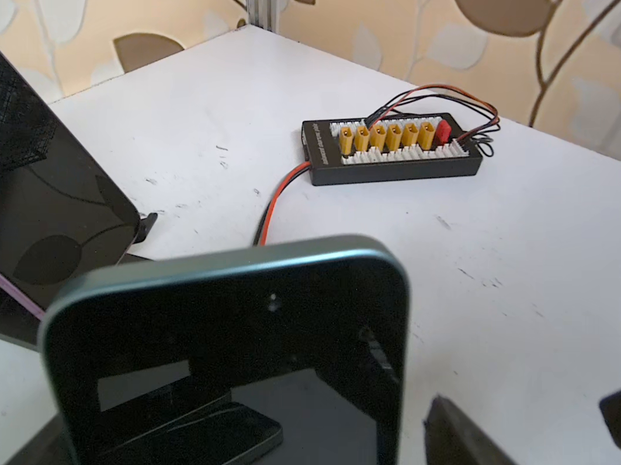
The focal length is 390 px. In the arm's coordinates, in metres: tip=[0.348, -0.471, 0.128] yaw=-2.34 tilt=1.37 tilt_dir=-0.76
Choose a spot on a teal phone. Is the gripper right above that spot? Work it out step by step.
Teal phone: pixel (224, 334)
Going straight down, the gripper lands at: (259, 424)
Error right in the image ≈ -0.006 m
Error up in the image ≈ 0.001 m
Image right, in the arm's axes = (cos(yaw), sin(yaw)) = (cos(-2.34), sin(-2.34)) = (-0.696, -0.718)
Image up, in the arm's axes = (-sin(yaw), cos(yaw)) = (0.718, -0.696)
Move = error right * image right + error up * image up = -0.006 * (-0.696, -0.718) + 0.001 * (0.718, -0.696) = (0.005, 0.004) m
New position = tip + move = (0.348, -0.471) + (0.005, 0.004) = (0.353, -0.467) m
Distance to move = sqrt(0.005^2 + 0.004^2) = 0.006 m
Lined up (within 0.02 m)? 0.006 < 0.02, so yes
